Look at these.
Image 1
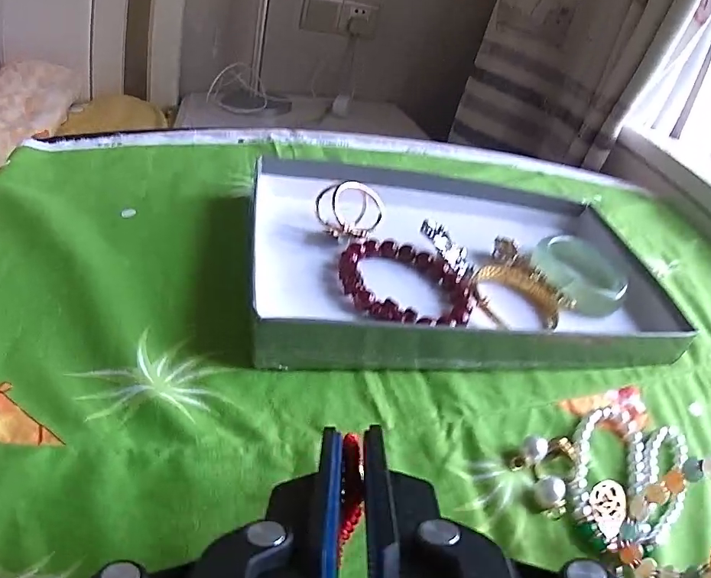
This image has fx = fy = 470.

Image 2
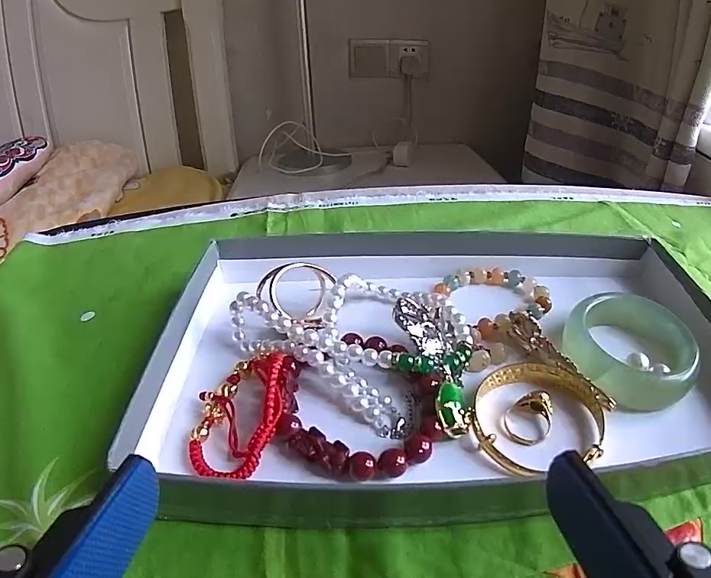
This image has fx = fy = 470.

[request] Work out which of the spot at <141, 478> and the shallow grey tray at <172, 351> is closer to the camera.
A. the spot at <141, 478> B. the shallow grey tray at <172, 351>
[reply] A.
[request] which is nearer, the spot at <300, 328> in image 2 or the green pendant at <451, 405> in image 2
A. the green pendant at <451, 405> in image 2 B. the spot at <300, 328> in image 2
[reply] A.
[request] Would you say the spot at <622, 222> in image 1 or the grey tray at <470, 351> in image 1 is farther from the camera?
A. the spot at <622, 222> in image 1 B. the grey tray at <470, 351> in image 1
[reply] A.
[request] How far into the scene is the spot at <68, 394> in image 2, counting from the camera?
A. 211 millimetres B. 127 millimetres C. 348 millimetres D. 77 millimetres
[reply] A.
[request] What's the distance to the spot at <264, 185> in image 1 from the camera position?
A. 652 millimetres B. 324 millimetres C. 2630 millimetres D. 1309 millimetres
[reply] B.
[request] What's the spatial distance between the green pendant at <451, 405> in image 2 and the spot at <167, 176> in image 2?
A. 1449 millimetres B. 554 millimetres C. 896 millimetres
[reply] C.
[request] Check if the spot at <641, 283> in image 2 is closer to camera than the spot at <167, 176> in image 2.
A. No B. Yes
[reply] B.
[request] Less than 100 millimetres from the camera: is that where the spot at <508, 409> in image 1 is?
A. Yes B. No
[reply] B.
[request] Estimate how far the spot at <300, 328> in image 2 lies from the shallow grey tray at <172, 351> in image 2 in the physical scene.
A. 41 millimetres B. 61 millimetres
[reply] B.
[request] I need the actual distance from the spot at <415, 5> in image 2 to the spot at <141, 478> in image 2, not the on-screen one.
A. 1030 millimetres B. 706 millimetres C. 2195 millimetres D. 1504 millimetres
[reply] A.
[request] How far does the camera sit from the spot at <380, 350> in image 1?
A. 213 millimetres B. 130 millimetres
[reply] A.
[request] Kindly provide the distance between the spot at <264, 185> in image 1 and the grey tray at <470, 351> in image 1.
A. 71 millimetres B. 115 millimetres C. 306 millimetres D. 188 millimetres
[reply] D.
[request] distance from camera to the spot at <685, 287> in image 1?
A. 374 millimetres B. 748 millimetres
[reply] A.
